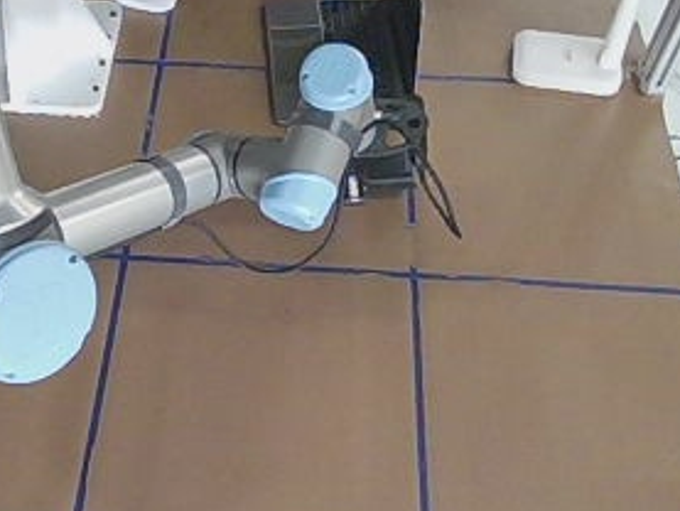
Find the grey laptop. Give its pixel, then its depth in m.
(386, 28), 1.518 m
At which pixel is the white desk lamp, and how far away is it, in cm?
(546, 62), 145.1 cm
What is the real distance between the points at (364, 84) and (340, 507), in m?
0.48
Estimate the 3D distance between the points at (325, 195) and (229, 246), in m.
0.31
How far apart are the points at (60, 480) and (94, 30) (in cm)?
74.3
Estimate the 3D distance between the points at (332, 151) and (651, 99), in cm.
71.9
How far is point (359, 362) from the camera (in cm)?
115.6
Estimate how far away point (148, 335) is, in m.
1.18
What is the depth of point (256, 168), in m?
1.00
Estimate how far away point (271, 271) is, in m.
1.24
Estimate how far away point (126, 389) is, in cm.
113.7
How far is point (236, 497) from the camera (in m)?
1.05
